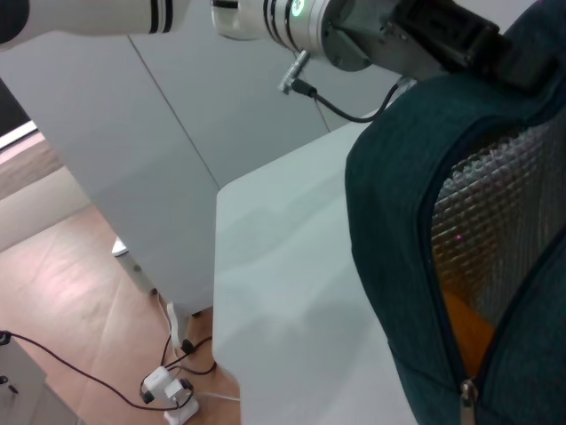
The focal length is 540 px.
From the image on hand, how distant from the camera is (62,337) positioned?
2.370 m

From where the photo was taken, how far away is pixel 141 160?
1563 millimetres

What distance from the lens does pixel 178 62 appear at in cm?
143.0

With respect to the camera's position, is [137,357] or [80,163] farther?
[137,357]

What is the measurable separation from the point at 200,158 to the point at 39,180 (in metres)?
3.867

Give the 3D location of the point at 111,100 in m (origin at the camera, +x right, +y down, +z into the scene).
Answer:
(-0.465, -0.306, 1.477)

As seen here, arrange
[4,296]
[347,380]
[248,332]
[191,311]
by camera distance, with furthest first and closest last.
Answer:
[4,296] > [191,311] > [248,332] > [347,380]

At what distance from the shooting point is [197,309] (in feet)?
6.199

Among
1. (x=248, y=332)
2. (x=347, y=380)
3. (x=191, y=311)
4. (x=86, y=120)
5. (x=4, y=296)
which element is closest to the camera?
(x=347, y=380)

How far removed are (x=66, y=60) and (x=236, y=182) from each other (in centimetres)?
88.5

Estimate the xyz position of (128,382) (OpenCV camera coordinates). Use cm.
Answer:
(-53.8, 59.3, 189.2)

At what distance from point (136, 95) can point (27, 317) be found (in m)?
1.706

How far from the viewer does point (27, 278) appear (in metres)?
3.124

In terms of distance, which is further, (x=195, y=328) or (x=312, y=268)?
(x=195, y=328)

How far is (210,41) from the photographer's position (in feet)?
4.604

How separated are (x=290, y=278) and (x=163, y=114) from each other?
1.089 m

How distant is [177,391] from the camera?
60.99 inches

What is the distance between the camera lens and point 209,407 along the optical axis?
5.278 ft

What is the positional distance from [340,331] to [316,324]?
25 millimetres

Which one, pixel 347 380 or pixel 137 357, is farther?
pixel 137 357

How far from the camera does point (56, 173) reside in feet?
15.919

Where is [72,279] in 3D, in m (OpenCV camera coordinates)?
(-1.100, 0.351, 2.845)

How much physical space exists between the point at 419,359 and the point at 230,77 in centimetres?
128.1
